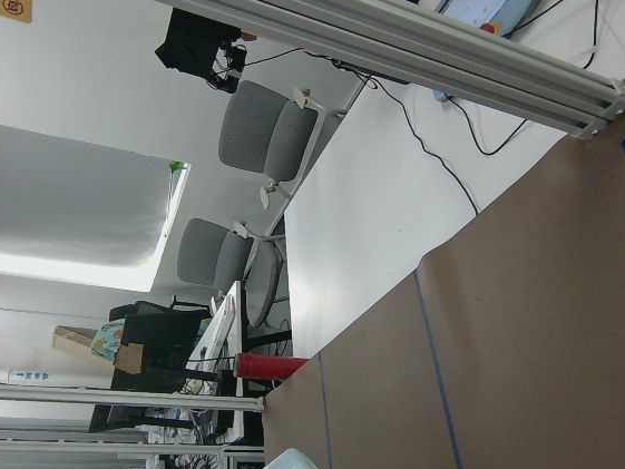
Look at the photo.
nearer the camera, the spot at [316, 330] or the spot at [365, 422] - The spot at [365, 422].
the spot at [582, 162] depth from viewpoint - 2.0 feet.
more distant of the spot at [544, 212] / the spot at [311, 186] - The spot at [311, 186].
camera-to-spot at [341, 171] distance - 4.9 feet.
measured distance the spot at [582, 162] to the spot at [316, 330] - 3.2 feet.
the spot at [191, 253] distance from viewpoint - 10.4 feet.
